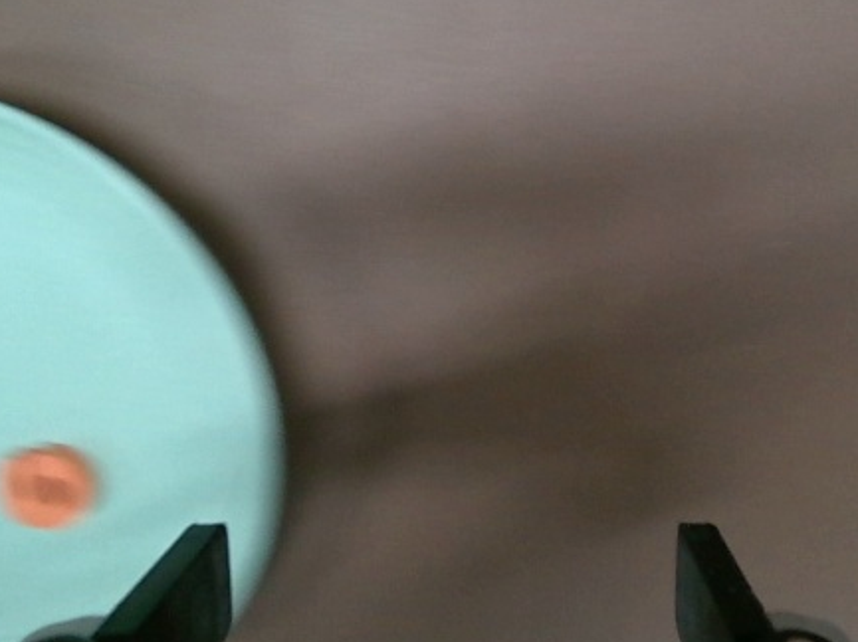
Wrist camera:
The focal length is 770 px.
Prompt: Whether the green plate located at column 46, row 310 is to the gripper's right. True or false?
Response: false

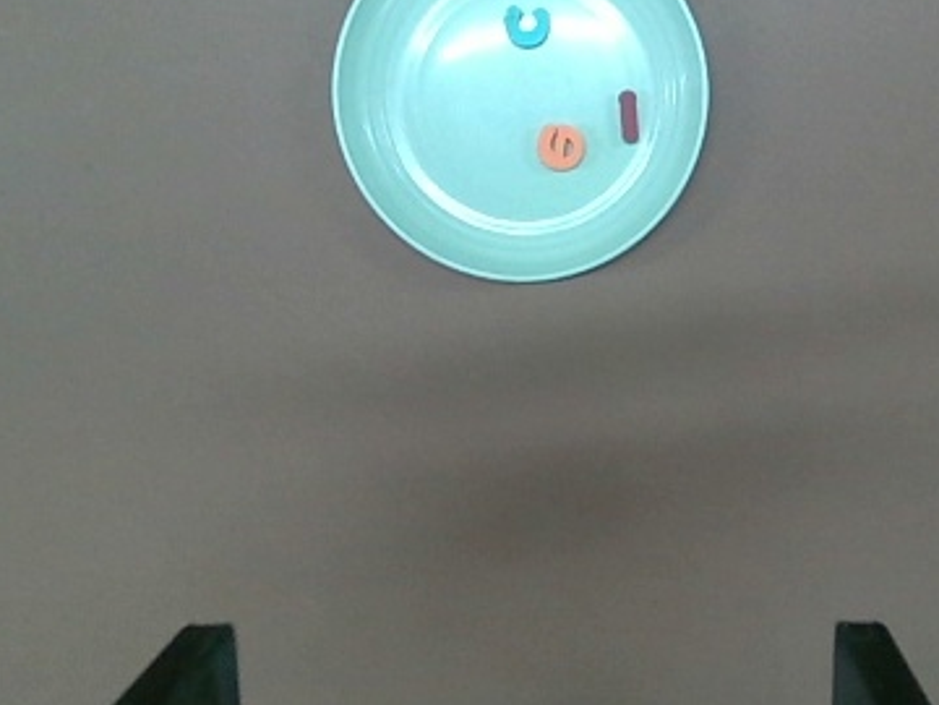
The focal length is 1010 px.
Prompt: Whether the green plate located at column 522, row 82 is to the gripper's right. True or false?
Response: false

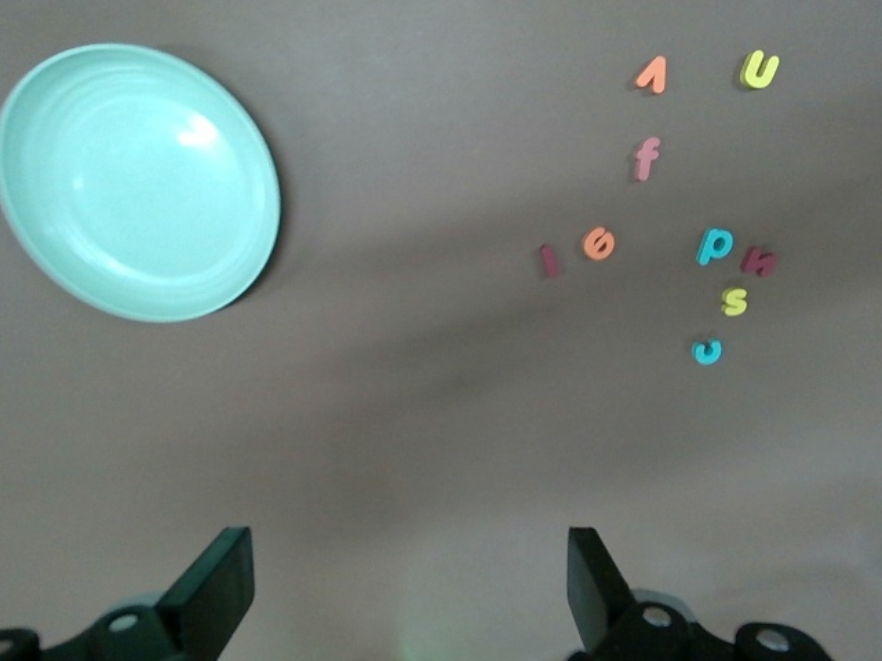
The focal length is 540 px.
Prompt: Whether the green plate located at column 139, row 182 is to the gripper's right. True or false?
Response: false

